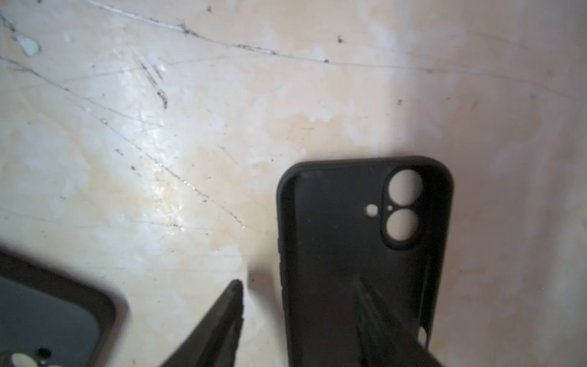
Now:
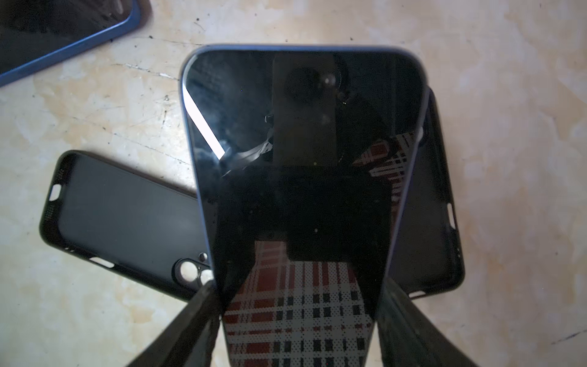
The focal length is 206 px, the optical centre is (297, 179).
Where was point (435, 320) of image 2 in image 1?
out of view
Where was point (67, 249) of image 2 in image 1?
out of view
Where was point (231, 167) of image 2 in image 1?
moved
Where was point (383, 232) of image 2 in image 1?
moved
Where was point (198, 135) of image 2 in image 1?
moved
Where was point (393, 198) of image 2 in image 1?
moved
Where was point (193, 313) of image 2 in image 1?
on the gripper
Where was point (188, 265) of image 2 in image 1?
[22, 357]
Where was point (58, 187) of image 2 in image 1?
out of view
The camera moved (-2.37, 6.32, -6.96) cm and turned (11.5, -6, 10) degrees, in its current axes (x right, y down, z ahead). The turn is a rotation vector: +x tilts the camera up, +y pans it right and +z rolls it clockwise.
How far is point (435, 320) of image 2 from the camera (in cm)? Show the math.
In image 1: out of view, so can't triangulate
Estimated depth ≈ 16.7 cm
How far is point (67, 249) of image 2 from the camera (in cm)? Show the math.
In image 1: out of view, so can't triangulate
Estimated depth ≈ 16.3 cm
